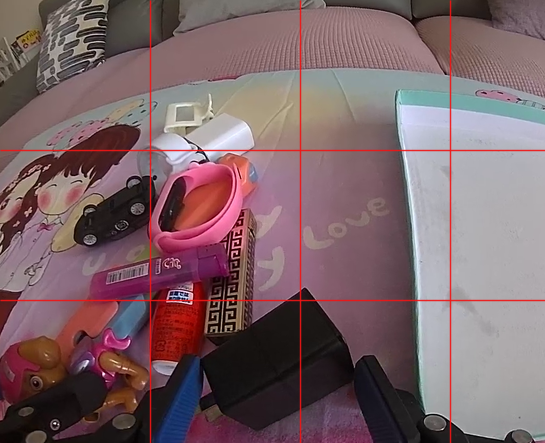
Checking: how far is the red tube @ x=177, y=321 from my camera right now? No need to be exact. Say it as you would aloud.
fifteen centimetres
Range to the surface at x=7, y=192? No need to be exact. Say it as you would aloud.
thirty-four centimetres
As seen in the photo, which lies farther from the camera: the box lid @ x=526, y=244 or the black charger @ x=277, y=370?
the box lid
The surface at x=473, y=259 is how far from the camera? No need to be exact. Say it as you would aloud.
fifteen centimetres
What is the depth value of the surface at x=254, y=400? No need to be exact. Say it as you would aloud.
ten centimetres
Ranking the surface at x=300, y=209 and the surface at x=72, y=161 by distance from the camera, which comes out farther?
the surface at x=72, y=161
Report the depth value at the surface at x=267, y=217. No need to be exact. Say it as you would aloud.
twenty centimetres
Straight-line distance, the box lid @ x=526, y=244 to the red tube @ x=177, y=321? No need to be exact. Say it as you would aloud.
twenty centimetres
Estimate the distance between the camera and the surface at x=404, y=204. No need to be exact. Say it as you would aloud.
eighteen centimetres
